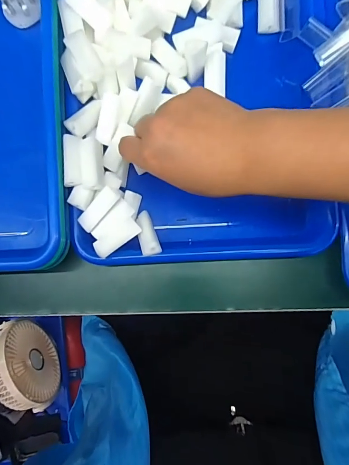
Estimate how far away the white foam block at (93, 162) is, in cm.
30.4
